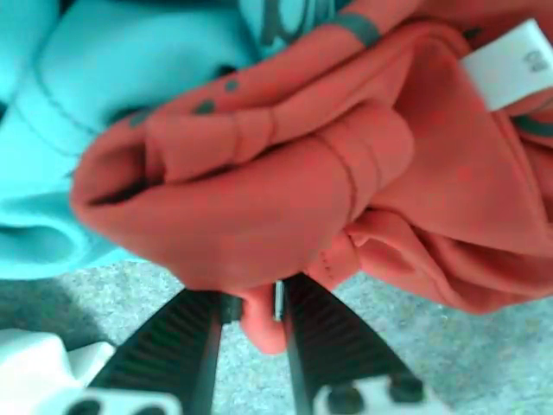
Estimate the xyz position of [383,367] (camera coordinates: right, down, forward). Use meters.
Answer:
(0.025, 0.035, 0.084)

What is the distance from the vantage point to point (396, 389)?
75mm

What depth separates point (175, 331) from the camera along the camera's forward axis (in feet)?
0.323

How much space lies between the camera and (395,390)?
0.075m

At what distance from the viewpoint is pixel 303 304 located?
108mm

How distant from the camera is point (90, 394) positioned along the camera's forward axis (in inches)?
2.92

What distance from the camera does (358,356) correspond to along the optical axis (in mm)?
88

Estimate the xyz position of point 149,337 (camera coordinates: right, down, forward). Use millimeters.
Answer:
(-29, 32, 95)

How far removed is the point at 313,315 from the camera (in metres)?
0.104

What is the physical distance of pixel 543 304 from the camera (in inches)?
7.48

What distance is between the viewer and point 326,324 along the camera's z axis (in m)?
0.099

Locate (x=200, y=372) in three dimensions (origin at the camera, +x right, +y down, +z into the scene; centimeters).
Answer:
(-1.5, 3.7, 8.7)
